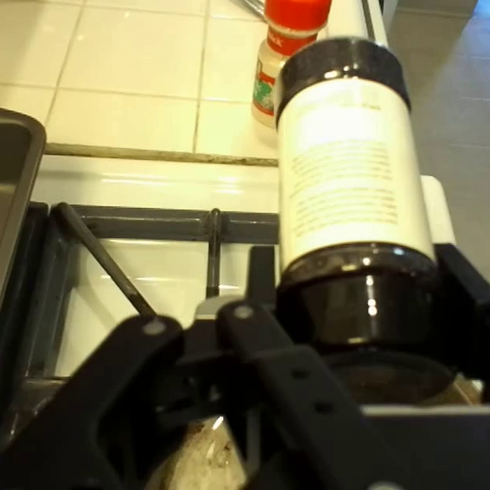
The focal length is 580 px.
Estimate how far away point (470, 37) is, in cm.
211.0
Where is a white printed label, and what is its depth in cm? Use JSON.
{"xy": [352, 202], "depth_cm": 15.0}
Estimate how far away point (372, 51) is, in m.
0.19
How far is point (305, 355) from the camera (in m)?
0.10
